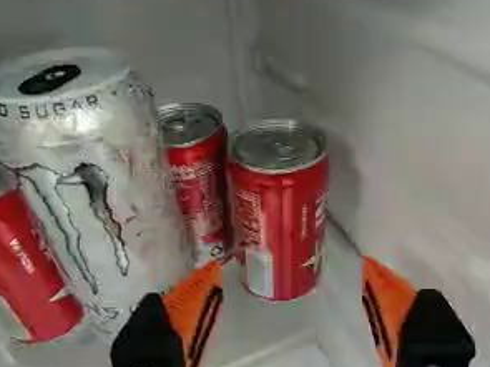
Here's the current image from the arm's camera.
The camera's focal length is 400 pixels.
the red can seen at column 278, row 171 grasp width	5 cm
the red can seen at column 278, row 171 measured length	11 cm
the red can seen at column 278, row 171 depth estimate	20 cm
